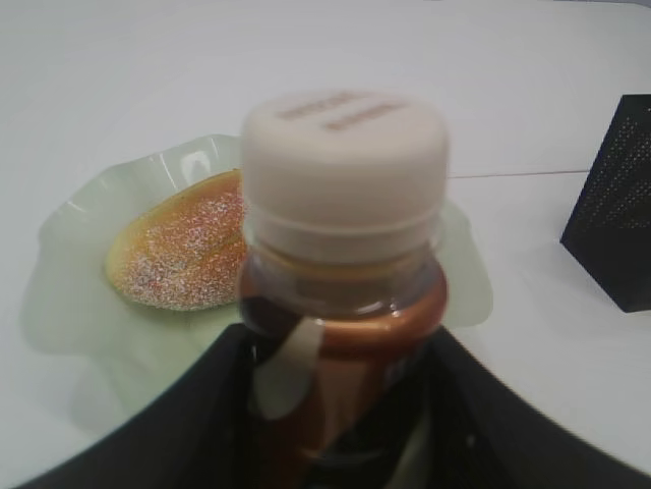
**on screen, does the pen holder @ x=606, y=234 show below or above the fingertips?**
The pen holder @ x=606, y=234 appears above the fingertips in the image.

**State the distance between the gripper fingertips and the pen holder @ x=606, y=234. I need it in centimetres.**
It measures 26.1 cm.

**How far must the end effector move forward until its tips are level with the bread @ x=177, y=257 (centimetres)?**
Roughly 12.2 cm ahead of the tips.

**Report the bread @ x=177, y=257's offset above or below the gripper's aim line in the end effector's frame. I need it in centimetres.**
The up/down move of the end effector in its own frame that lines it up with the bread @ x=177, y=257 is 2.8 cm down.

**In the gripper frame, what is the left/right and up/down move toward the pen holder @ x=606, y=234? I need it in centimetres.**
It's 17.1 cm to the right and 4.4 cm down in the gripper's frame.

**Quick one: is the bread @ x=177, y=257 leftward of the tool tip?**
Yes

